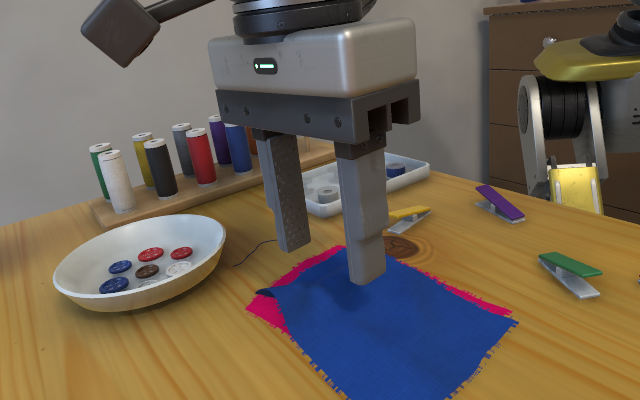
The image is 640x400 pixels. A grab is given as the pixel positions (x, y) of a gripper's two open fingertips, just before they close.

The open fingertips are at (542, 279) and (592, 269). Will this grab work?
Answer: Yes

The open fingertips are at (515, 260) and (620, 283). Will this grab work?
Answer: No

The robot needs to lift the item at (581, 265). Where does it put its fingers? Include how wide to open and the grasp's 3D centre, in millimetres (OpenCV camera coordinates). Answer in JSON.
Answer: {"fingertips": [[518, 279], [610, 263]], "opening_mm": 57, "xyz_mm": [145, 42, 284]}

